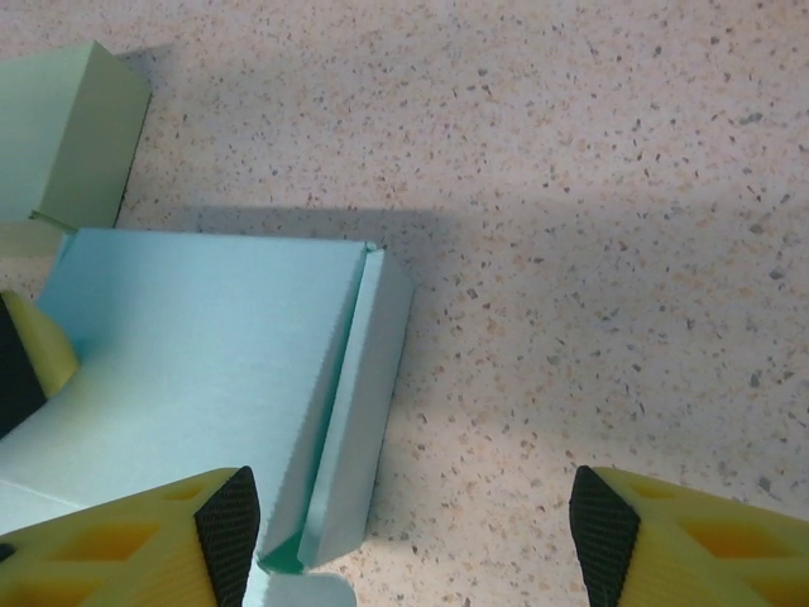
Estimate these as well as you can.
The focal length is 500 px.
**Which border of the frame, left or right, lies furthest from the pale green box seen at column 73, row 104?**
Right

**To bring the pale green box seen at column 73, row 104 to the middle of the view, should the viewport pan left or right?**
Left

